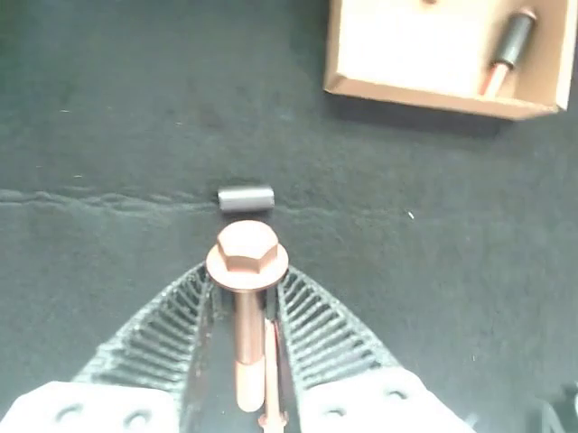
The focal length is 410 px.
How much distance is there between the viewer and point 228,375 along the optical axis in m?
0.275

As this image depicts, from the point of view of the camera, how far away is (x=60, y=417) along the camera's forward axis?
0.223 ft

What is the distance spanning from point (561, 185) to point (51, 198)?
0.351 m

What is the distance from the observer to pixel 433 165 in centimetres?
28.2

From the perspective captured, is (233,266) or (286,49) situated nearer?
(233,266)

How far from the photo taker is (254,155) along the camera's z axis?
0.269 m

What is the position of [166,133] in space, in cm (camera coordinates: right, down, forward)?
(-7.2, -4.8, 26.1)

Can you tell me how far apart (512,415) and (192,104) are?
1.067ft

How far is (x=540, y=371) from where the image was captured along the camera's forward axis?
313 millimetres

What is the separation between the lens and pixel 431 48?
0.268 m

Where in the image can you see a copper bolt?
[246,297]

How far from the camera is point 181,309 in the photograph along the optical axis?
0.102 metres

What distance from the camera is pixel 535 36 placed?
0.872 feet

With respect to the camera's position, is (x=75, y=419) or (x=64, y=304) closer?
(x=75, y=419)

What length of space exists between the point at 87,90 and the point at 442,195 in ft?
0.796

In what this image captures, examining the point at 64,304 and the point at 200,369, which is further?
the point at 64,304

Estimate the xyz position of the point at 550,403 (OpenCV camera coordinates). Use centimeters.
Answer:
(20.9, 15.2, 31.6)

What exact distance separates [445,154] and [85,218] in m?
0.242
